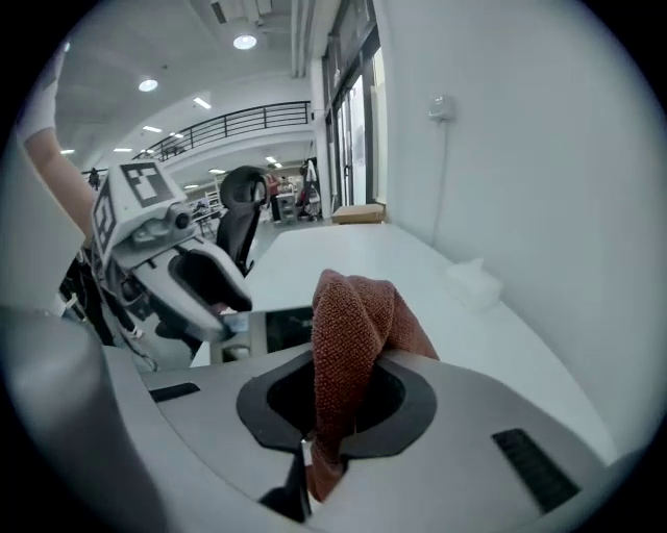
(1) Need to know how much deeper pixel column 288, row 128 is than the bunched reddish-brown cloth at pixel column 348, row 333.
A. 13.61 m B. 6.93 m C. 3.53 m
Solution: C
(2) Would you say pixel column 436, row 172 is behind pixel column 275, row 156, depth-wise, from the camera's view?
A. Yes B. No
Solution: B
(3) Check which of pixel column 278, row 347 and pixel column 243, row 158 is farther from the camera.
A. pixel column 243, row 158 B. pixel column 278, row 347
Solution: A
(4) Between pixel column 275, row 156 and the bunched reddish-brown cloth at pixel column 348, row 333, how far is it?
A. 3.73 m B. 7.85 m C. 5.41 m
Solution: C
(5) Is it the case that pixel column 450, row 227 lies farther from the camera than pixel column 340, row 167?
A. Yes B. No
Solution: B
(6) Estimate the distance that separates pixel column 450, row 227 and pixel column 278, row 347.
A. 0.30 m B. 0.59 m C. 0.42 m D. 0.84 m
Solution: B
